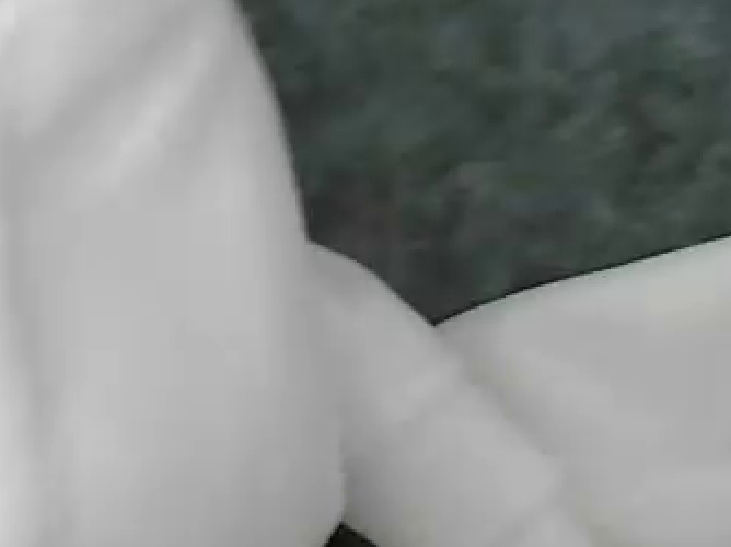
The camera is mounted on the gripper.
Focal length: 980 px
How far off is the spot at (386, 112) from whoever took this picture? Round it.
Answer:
Somewhere near 14 centimeters.
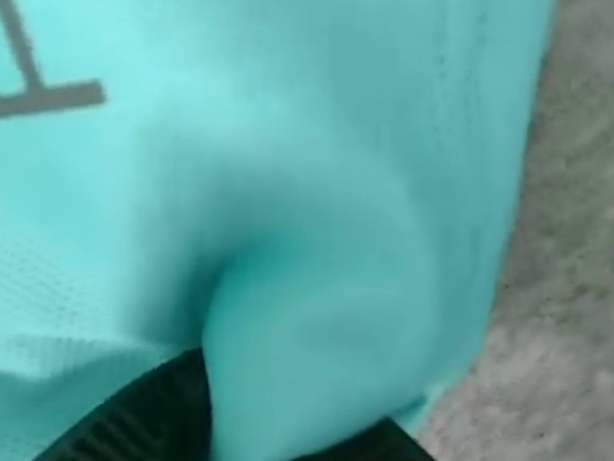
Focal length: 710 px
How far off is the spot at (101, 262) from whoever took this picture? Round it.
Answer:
Somewhere near 11 centimeters.
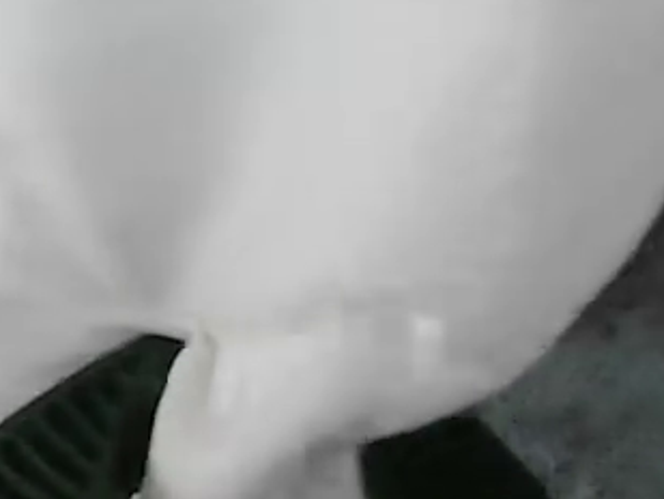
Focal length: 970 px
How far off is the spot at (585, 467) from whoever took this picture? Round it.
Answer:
Somewhere near 14 centimeters.
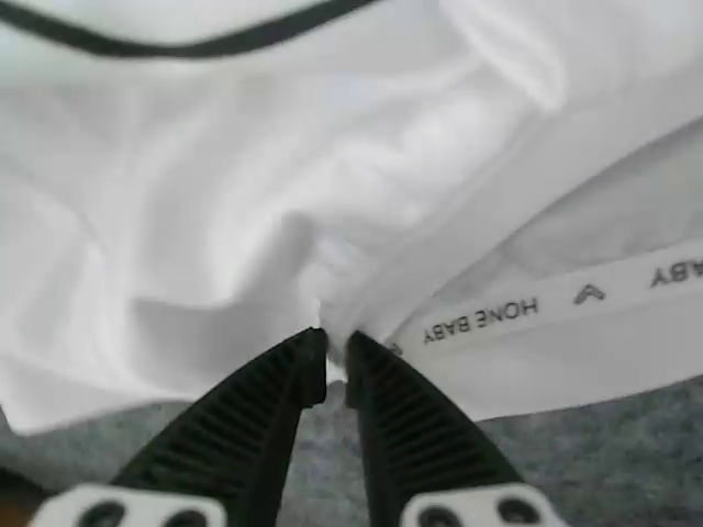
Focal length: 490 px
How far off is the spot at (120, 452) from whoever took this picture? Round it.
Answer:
Somewhere near 20 centimeters.
